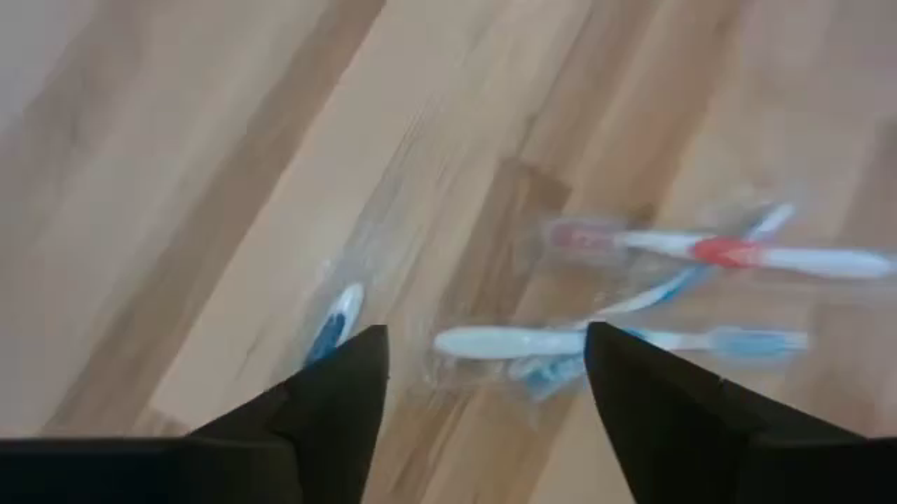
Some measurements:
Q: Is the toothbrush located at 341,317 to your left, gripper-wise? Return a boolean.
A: true
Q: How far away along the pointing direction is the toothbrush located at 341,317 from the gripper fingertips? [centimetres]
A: 9.3cm
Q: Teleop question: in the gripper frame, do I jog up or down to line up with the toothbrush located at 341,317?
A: down
